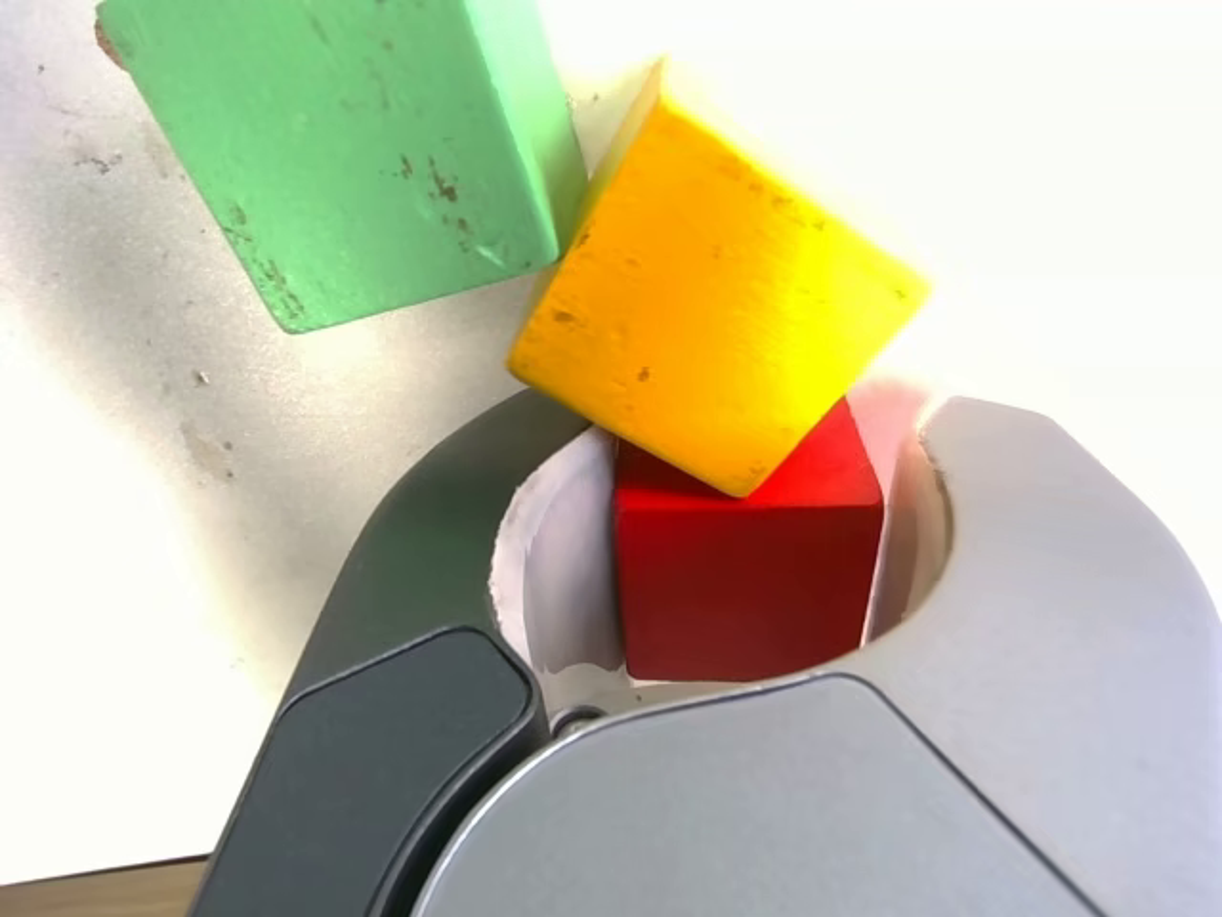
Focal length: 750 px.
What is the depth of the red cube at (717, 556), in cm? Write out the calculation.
Physical size ≈ 4.0 cm
Endpoints: (617, 577), (881, 524)
Size in the image = √((881 - 617)² + (577 - 524)²) = 269 px
Depth = focal length × physical size / size in the image = 750 × 4.0 / 269 = 11.2 cm
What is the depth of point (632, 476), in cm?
11.4
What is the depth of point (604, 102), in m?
0.116
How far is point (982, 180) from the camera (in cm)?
11.9
